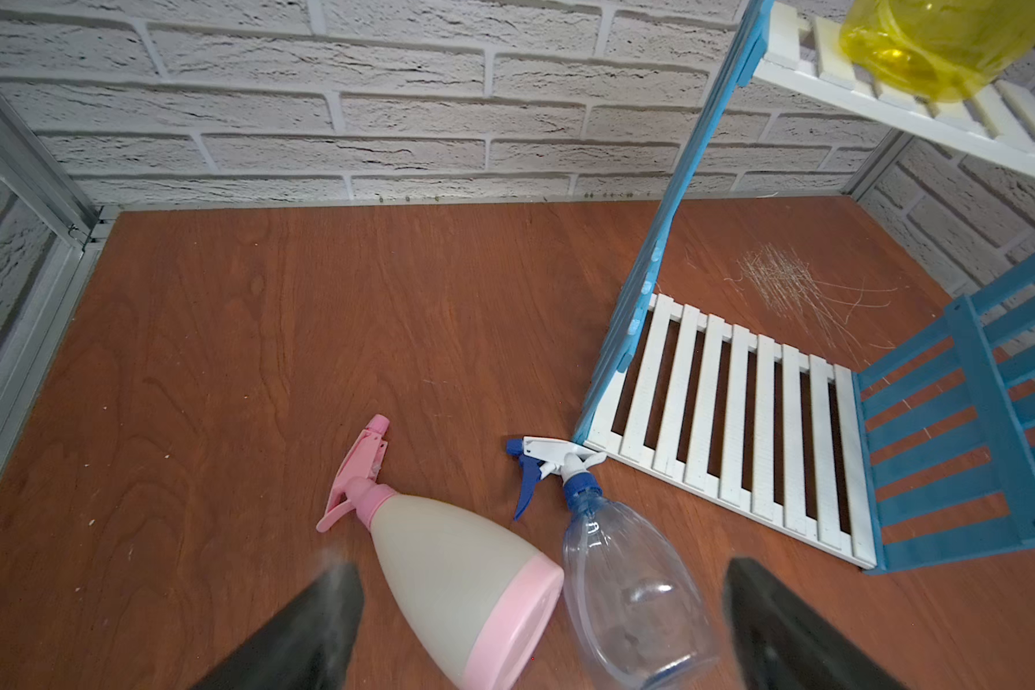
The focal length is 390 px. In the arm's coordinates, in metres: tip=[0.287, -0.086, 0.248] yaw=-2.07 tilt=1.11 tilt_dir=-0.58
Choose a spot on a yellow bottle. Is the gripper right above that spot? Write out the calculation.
Yellow bottle: at (934, 45)
Spot straight below the gripper: (503, 621)
Offset right in the image ≈ 0.192 m
Offset up in the image ≈ 0.221 m
Image right, in the arm's axes = (cos(yaw), sin(yaw)) = (cos(-2.07), sin(-2.07)) = (-0.479, -0.878)
Image up, in the arm's axes = (-sin(yaw), cos(yaw)) = (0.878, -0.479)
Move = offset right × image right + offset up × image up = 0.192 × (-0.479, -0.878) + 0.221 × (0.878, -0.479) = (0.102, -0.274) m
Target = tip + move = (0.287, -0.086) + (0.102, -0.274) = (0.389, -0.360) m
Distance to move = √(0.102² + (-0.274)²) = 0.292 m
Lined up (within 0.02 m)? 0.292 ≥ 0.02, so no
